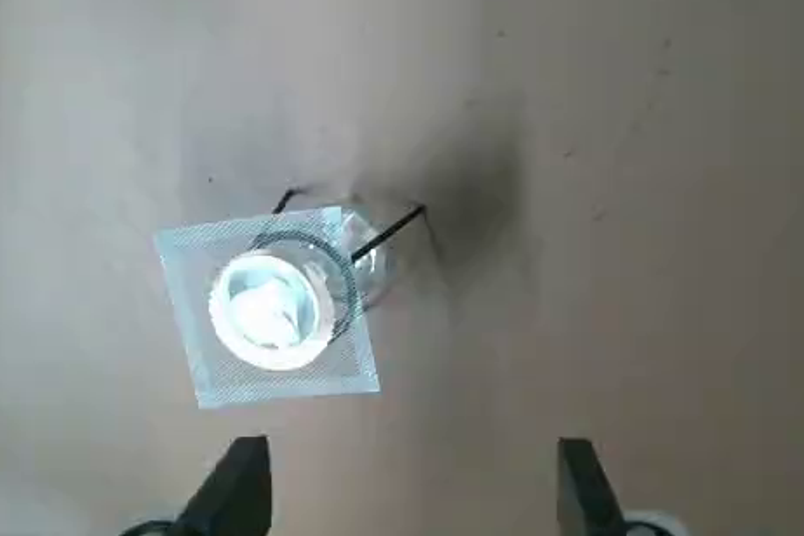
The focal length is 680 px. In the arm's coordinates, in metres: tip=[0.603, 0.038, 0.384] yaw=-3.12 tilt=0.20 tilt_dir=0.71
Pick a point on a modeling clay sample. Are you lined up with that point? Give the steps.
Modeling clay sample: at (268, 308)
Spot straight below the gripper: (522, 177)
Error right in the picture: about -0.153 m
Error up in the picture: about -0.067 m
Picture right, in the arm's axes = (cos(yaw), sin(yaw)) = (cos(-3.12), sin(-3.12)) = (-1.000, -0.022)
Picture up, in the arm's axes = (-sin(yaw), cos(yaw)) = (0.022, -1.000)
Move = error right * picture right + error up * picture up = -0.153 * (-1.000, -0.022) + (-0.067) * (0.022, -1.000) = (0.152, 0.070) m
Target = tip + move = (0.603, 0.038) + (0.152, 0.070) = (0.755, 0.108) m
Length of the move = sqrt(0.152^2 + 0.070^2) = 0.167 m
Lined up (within 0.02 m)? 0.167 >= 0.02, so no
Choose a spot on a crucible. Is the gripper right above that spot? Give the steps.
Crucible: at (225, 275)
Spot straight below the gripper: (522, 177)
Error right in the picture: about -0.181 m
Error up in the picture: about -0.044 m
Picture right, in the arm's axes = (cos(yaw), sin(yaw)) = (cos(-3.12), sin(-3.12)) = (-1.000, -0.022)
Picture up, in the arm's axes = (-sin(yaw), cos(yaw)) = (0.022, -1.000)
Move = error right * picture right + error up * picture up = -0.181 * (-1.000, -0.022) + (-0.044) * (0.022, -1.000) = (0.180, 0.048) m
Target = tip + move = (0.603, 0.038) + (0.180, 0.048) = (0.783, 0.086) m
Length of the move = sqrt(0.180^2 + 0.048^2) = 0.186 m
Lined up (within 0.02 m)? 0.186 >= 0.02, so no
